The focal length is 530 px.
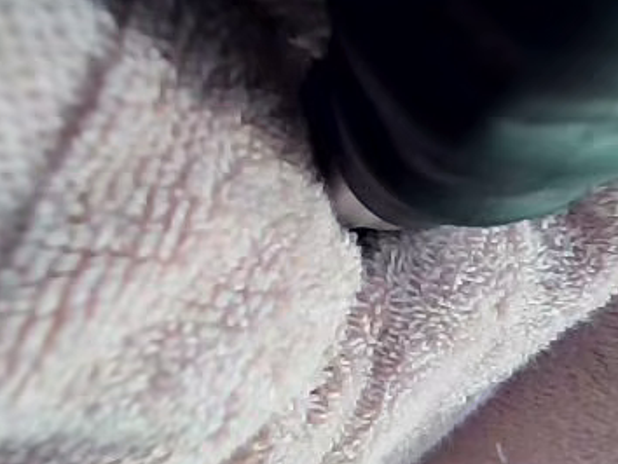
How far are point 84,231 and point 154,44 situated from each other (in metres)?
0.03

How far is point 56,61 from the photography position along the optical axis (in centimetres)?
6.7

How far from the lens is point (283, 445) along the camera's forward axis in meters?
0.09

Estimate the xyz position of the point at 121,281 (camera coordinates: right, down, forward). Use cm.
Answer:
(-2.5, 0.7, 7.3)

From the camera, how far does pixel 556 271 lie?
96 millimetres

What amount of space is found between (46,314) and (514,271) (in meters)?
0.07

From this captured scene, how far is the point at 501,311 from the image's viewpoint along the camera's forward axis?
0.09m

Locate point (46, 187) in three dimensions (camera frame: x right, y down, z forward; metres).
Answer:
(-0.033, -0.006, 0.069)

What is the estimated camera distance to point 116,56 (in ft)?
0.23

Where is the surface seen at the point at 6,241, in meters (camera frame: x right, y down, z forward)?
(-0.038, 0.001, 0.068)

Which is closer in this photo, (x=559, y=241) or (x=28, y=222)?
(x=28, y=222)

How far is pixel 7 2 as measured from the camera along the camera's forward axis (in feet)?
0.21

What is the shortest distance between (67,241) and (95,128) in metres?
0.01

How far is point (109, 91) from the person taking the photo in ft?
0.23

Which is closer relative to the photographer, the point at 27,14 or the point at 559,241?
the point at 27,14

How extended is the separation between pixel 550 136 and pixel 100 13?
59 millimetres

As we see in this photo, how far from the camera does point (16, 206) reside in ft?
0.22

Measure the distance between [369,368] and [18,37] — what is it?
70 mm

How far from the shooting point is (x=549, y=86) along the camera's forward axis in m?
0.06
